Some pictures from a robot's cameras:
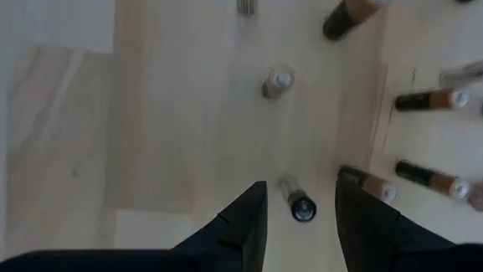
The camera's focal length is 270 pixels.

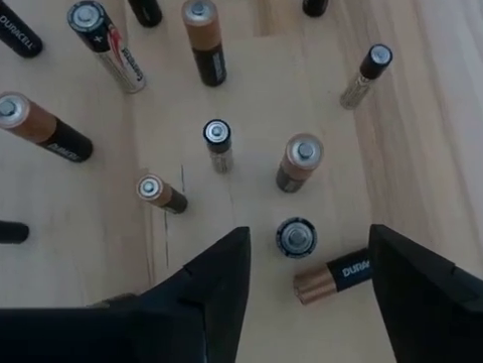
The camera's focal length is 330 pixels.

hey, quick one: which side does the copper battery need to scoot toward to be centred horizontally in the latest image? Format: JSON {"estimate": "right"}
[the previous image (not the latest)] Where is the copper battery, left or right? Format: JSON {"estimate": "right"}
